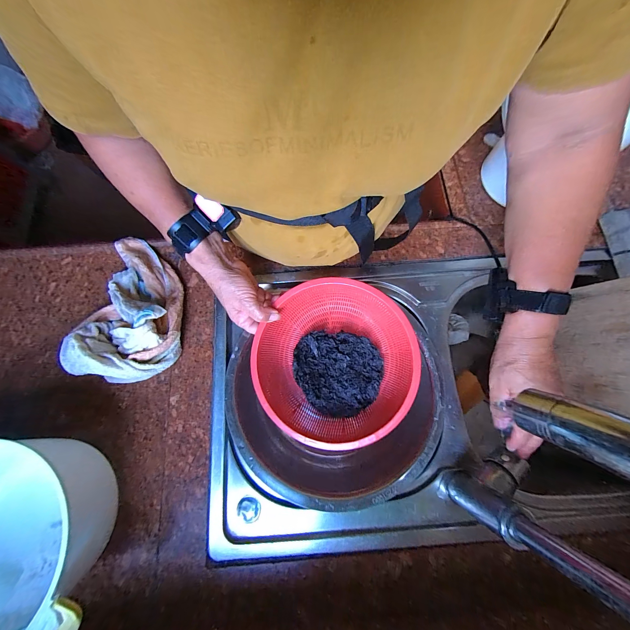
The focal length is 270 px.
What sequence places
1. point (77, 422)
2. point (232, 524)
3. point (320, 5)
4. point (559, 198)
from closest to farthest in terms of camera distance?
1. point (320, 5)
2. point (559, 198)
3. point (232, 524)
4. point (77, 422)

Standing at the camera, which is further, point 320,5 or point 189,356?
point 189,356

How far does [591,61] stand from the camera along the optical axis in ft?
0.566

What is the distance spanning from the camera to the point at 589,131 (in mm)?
222

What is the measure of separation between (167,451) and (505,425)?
17.92 inches

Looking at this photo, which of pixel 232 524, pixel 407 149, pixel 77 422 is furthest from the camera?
pixel 77 422

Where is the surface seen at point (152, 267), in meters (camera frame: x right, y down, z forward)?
(-0.283, -0.082, 0.463)

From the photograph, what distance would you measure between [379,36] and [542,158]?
0.684ft

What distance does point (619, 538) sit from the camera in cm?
36.3

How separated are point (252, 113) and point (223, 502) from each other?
1.501 ft

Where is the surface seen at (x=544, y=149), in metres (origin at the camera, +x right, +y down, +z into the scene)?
(0.210, -0.152, 0.244)

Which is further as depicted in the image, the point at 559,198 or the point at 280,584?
the point at 280,584

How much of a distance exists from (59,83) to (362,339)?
0.408m

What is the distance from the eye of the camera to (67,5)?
14.7 centimetres

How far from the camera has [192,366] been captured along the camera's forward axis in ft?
1.394

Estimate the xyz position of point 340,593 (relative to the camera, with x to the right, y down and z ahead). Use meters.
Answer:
(0.032, 0.348, 0.331)

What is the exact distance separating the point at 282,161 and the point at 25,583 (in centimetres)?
55.7

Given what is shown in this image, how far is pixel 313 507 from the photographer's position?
1.222ft

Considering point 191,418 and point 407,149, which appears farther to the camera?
point 191,418

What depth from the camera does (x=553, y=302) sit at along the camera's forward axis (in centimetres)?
27.6

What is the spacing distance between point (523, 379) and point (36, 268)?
0.762m

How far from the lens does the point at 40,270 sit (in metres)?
0.471

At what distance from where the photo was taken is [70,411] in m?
0.414
